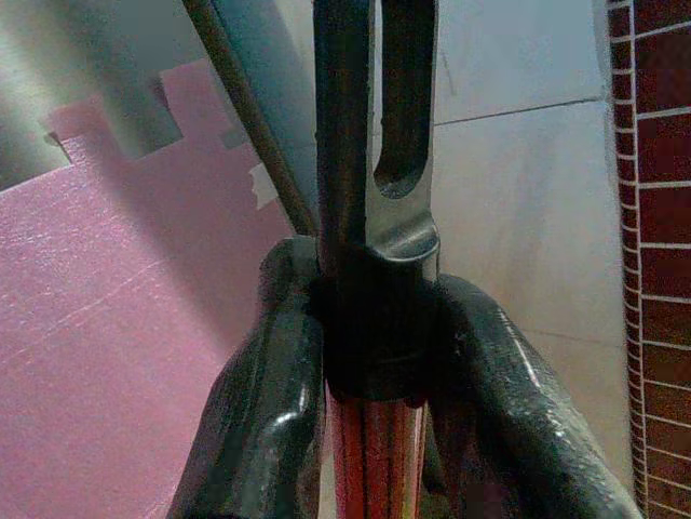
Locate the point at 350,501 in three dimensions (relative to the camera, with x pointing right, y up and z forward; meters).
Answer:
(0.000, -0.059, 0.106)

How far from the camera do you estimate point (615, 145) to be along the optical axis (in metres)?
0.295

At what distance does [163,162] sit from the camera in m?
0.338

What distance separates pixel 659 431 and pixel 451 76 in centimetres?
38.7

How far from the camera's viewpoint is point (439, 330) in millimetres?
78

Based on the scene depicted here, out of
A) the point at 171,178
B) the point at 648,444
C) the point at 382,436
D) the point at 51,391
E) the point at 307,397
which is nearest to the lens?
the point at 307,397

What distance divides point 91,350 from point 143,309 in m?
0.043

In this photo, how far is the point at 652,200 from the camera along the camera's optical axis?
30.1 cm

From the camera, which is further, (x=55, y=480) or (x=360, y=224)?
(x=55, y=480)

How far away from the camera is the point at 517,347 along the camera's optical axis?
2.54 inches

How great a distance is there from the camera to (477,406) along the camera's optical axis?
6.1cm

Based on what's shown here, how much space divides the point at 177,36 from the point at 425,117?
347 millimetres

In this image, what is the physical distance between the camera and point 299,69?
442 millimetres

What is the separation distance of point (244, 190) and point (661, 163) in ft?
1.028

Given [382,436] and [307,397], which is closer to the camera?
[307,397]

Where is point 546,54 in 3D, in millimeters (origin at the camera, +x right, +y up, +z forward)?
(131, 133, 289)

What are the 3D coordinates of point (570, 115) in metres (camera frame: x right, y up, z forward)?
(0.153, 0.098, 0.302)

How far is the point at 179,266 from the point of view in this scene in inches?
13.71

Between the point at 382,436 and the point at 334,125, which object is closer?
the point at 334,125

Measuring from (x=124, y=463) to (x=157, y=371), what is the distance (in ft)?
0.219

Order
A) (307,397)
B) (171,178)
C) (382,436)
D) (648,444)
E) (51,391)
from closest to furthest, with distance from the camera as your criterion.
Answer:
1. (307,397)
2. (382,436)
3. (51,391)
4. (171,178)
5. (648,444)

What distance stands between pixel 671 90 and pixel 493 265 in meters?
0.209

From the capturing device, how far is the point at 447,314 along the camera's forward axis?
75 mm
